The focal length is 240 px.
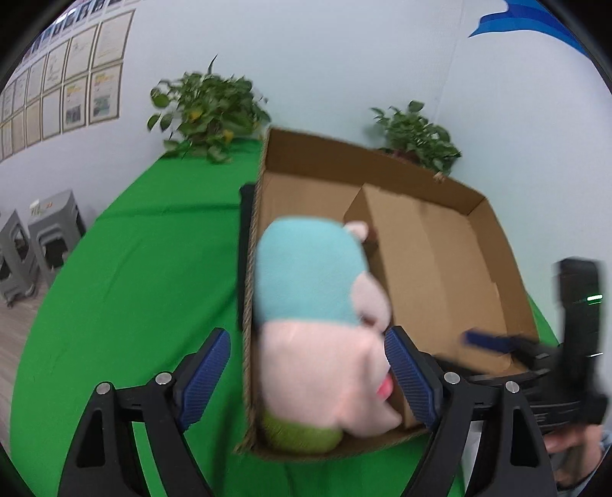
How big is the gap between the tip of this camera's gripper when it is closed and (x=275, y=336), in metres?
0.022

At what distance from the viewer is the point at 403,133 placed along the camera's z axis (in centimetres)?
87.0

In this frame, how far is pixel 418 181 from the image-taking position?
0.350 meters

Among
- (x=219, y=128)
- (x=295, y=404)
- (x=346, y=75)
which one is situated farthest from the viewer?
(x=346, y=75)

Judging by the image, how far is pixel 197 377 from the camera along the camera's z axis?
70mm

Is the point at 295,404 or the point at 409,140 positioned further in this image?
the point at 409,140

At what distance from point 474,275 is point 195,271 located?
1.506ft

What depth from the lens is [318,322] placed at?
140mm

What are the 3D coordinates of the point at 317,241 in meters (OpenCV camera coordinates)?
(0.008, -0.016, 0.163)

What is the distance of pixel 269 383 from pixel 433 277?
18.9 centimetres

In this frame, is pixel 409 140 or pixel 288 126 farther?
pixel 288 126

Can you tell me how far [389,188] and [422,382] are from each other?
351mm

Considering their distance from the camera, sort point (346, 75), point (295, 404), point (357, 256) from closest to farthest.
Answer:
point (295, 404)
point (357, 256)
point (346, 75)

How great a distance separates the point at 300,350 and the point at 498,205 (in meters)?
0.967

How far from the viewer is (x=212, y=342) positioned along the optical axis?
0.089m

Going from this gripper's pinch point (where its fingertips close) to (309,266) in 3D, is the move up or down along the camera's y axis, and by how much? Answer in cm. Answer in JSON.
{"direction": "up", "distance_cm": 3.3}

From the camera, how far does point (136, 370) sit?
0.583 feet

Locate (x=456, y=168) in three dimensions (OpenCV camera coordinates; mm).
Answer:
(711, -455, 880)

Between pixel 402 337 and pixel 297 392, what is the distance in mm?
70

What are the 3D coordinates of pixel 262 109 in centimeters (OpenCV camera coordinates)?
(-20.2, -70.5, 88.3)

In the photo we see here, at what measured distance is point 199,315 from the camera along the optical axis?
258 mm

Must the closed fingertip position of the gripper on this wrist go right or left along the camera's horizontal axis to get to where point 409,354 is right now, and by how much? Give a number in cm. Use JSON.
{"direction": "right", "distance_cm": 4.1}

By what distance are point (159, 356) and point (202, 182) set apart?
0.477 metres

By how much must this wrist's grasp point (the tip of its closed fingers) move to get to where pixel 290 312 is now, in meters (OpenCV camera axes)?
(-0.010, -0.005, 0.014)

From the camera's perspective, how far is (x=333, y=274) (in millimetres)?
152

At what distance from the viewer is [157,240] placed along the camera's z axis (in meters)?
0.336

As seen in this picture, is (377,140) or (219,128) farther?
(377,140)
